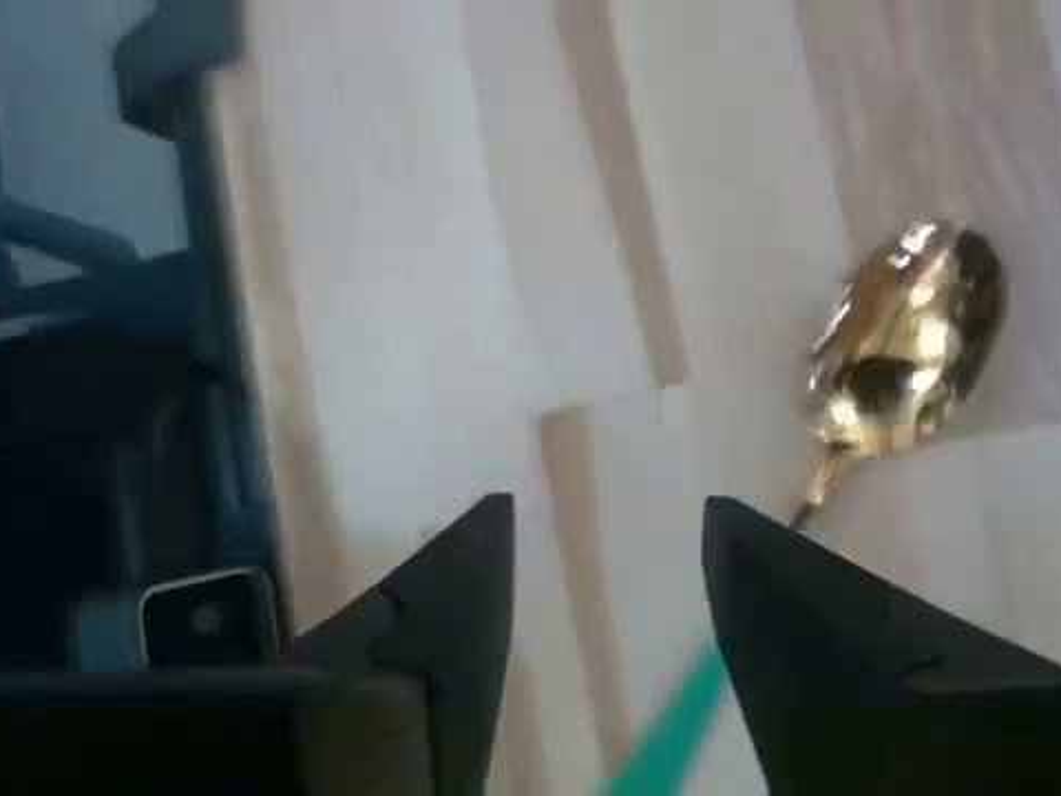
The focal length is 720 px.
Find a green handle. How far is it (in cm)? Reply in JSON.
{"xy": [686, 719], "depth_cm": 17.4}
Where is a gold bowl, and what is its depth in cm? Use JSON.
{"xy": [907, 363], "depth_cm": 15.4}
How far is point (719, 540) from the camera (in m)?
0.10
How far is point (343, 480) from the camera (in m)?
0.21
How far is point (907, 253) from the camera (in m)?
0.15
